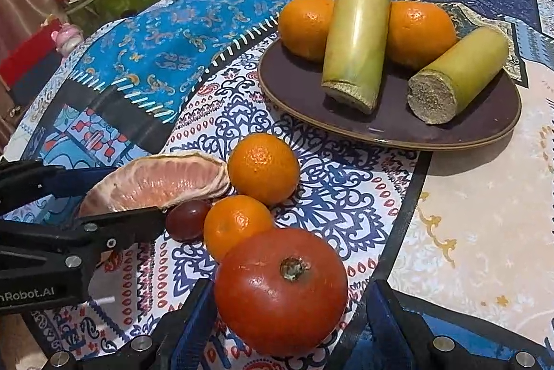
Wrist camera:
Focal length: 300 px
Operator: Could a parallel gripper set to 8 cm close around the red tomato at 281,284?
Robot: yep
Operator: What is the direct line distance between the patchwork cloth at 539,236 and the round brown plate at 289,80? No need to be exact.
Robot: Close to 19 cm.
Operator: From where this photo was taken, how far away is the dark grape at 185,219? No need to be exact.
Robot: Close to 14 cm.
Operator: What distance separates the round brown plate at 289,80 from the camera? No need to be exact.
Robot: 19 cm.
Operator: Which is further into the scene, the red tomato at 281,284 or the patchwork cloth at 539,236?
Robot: The patchwork cloth.
